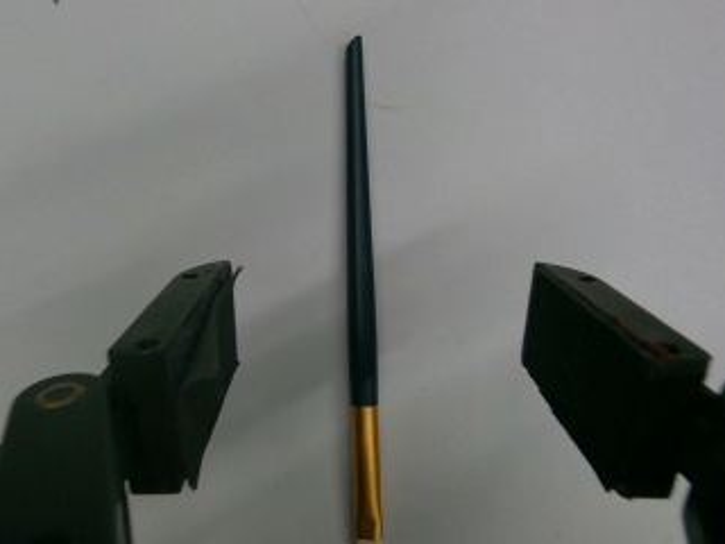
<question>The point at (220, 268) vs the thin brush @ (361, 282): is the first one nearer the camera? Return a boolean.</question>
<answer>true</answer>
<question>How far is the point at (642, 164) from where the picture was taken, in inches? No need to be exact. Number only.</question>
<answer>6</answer>
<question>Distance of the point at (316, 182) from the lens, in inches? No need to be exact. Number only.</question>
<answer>6</answer>
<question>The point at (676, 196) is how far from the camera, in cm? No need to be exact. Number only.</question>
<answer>16</answer>
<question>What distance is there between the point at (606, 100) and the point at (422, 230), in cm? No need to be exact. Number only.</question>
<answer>8</answer>
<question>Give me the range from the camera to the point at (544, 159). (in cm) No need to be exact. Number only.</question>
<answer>16</answer>
